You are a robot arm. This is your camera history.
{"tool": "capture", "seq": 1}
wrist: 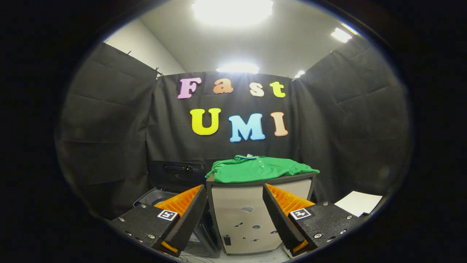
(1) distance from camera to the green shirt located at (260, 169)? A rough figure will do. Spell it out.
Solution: Four hundred forty millimetres.
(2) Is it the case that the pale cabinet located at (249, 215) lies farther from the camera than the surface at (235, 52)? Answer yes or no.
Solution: No.
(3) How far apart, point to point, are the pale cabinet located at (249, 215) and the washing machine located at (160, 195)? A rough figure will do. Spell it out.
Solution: Five hundred sixty-six millimetres.
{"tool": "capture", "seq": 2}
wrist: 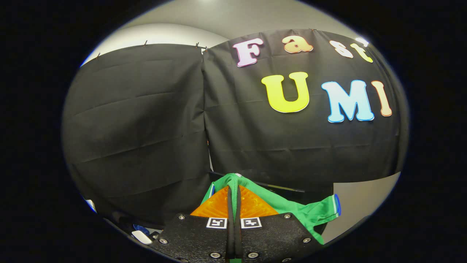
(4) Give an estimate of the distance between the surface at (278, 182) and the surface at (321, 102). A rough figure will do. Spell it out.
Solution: Seven hundred seventeen millimetres.
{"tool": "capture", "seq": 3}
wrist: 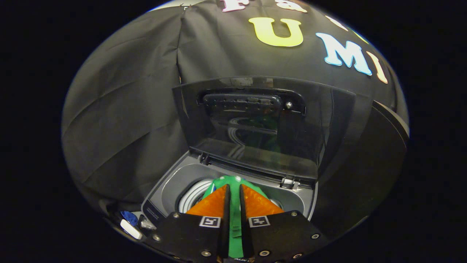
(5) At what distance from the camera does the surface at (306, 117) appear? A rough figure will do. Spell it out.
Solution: One hundred sixty-seven millimetres.
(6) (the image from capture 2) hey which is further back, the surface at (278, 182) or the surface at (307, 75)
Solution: The surface at (278, 182).
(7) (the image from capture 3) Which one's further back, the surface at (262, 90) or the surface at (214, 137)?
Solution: The surface at (214, 137).
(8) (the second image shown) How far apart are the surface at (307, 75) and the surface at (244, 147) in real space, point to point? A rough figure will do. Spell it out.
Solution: Seven hundred forty-three millimetres.
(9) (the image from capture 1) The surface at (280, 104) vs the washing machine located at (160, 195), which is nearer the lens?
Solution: The washing machine located at (160, 195).
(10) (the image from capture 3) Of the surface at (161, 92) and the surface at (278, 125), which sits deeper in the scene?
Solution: The surface at (161, 92).
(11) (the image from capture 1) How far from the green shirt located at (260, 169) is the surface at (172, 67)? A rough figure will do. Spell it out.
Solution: Two thousand four hundred six millimetres.
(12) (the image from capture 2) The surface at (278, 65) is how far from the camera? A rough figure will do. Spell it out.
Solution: Six hundred seventy-seven millimetres.
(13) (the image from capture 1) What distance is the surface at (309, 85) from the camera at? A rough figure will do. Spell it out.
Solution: Nine hundred ninety-eight millimetres.
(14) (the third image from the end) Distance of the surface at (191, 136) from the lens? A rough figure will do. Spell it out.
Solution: One thousand one hundred forty-seven millimetres.
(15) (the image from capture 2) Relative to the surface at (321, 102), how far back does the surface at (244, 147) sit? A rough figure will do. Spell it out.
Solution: Two hundred sixty-two millimetres.
